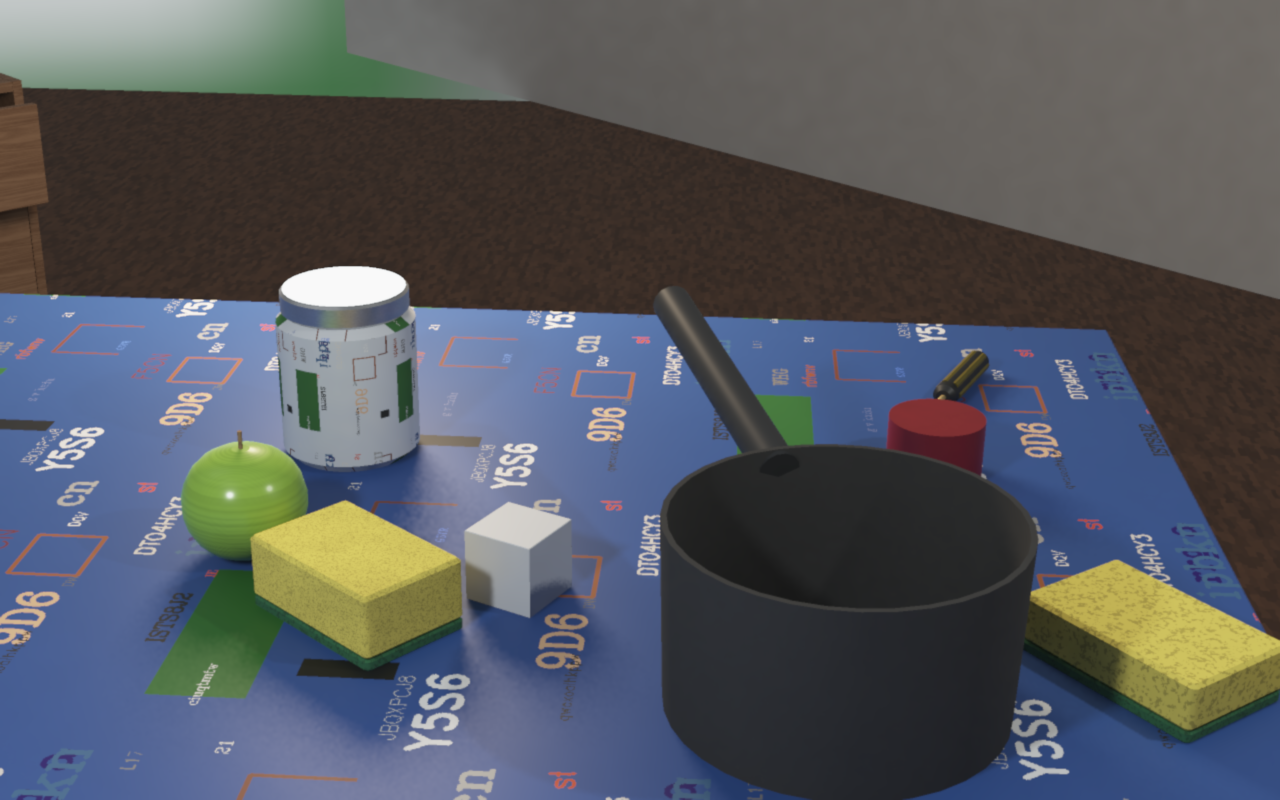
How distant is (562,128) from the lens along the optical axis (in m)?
5.085

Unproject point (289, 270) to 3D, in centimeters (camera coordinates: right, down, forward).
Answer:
(-76.8, -28.4, 385.4)

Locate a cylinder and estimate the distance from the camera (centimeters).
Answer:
(939,431), 103.6 centimeters

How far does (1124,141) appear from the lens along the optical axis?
3.935m

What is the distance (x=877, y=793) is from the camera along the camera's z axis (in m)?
0.756

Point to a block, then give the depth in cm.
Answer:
(518, 559), 89.2 cm

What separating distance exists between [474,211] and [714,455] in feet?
10.726

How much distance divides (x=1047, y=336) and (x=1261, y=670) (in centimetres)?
51.0

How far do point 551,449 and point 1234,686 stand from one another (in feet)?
1.474

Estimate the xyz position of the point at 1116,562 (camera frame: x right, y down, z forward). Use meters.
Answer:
(0.244, 0.083, 0.900)

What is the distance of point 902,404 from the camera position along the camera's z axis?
3.524ft

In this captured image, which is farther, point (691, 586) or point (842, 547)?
point (842, 547)

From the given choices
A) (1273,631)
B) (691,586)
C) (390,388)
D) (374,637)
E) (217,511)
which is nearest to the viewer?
(691,586)

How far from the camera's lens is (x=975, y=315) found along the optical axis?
3.639 metres

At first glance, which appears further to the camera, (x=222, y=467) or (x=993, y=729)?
(x=222, y=467)

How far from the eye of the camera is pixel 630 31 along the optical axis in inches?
196.99

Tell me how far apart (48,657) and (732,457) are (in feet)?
1.143

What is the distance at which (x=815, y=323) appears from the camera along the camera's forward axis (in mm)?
1318

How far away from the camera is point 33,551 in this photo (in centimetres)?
96.3
